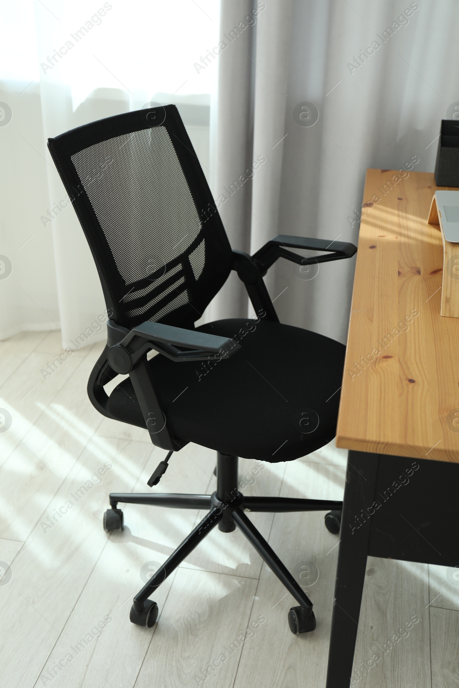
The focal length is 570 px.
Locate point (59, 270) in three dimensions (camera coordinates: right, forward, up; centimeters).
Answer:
(-73, 244, 32)

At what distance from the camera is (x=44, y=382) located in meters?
2.38

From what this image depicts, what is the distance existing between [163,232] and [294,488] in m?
0.97

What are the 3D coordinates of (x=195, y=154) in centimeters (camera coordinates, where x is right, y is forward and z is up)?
(-9, 154, 51)

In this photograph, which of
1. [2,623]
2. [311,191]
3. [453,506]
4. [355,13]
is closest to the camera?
[453,506]

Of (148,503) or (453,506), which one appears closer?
(453,506)

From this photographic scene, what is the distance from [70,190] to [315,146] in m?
1.19

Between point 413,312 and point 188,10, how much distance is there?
1508 mm

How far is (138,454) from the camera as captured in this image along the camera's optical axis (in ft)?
6.64

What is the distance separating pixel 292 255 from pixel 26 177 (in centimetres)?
145

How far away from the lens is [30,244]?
258cm

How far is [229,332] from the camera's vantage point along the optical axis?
5.22 ft

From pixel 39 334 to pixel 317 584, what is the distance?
1769 millimetres

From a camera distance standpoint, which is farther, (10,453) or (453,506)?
(10,453)

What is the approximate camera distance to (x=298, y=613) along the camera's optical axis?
1428 millimetres

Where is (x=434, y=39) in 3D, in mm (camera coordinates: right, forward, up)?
(665, 1857, 991)

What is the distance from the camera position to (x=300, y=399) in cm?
131

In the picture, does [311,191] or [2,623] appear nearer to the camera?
[2,623]

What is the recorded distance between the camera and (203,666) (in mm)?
1372

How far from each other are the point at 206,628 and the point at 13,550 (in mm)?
615

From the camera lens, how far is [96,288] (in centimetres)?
260

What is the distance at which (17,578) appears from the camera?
1.58 m

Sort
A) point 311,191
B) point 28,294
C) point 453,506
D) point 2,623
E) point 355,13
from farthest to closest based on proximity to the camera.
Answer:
point 28,294 > point 311,191 > point 355,13 > point 2,623 > point 453,506
